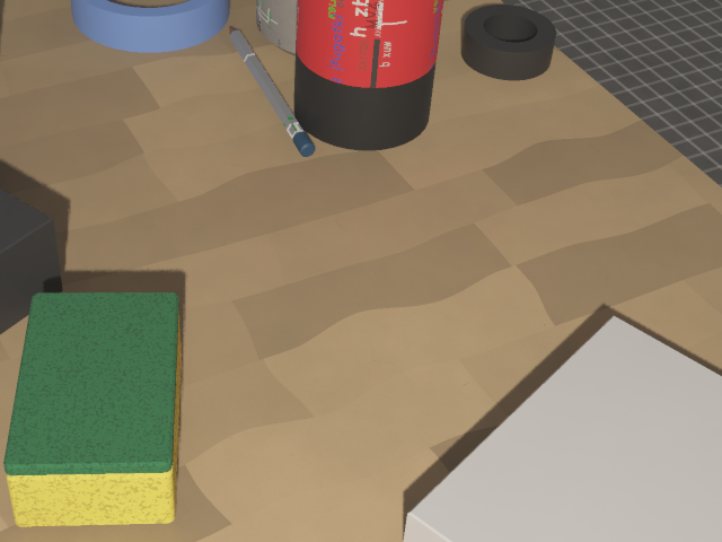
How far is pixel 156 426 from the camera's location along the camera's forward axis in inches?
18.24

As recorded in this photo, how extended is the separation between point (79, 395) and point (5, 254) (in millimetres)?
86

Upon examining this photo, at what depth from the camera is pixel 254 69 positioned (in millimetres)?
704

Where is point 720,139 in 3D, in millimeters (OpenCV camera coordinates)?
(603, -221, 2088)

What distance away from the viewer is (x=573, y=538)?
1.504ft

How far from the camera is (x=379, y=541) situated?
0.476 metres

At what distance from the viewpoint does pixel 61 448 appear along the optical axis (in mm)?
452

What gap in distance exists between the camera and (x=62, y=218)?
1.989 feet

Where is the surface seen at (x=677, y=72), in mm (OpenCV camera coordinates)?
(569, -356, 2236)

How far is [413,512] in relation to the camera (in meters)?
0.462

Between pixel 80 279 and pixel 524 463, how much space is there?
0.740ft

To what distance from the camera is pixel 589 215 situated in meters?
0.636

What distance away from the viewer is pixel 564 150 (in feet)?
2.219

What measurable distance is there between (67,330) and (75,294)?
0.021 meters

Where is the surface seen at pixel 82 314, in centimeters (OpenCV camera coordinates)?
(-11.3, 1.8, 50.5)
